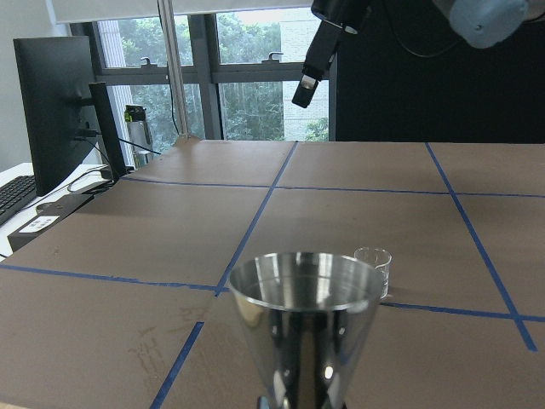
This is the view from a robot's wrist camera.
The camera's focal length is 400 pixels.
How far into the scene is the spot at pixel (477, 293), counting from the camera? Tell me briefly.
Estimated at 54.9cm.

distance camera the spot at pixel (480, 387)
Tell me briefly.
Depth: 41.0cm.

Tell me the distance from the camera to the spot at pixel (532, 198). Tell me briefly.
81.7cm, roughly.

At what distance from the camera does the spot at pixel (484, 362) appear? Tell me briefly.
43.8cm from the camera.

